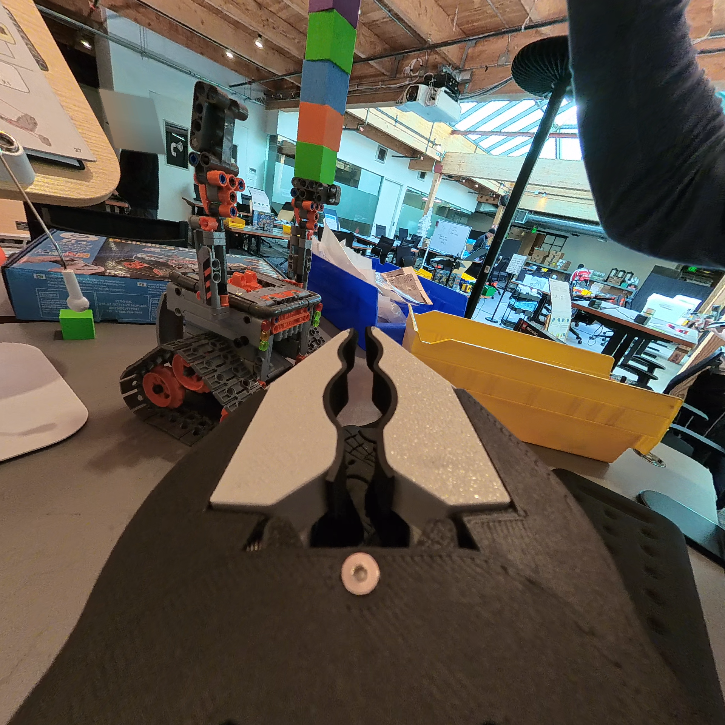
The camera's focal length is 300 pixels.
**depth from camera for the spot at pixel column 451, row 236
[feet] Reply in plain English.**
About 15.9 feet.

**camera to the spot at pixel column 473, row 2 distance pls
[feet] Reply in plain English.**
Estimated at 10.6 feet.

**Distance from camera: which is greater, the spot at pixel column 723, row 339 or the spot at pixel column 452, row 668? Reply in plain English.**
The spot at pixel column 723, row 339 is the more distant one.

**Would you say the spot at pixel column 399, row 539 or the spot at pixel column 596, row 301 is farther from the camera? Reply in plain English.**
The spot at pixel column 596, row 301 is further.

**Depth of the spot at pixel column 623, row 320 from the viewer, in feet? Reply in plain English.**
7.0 feet.

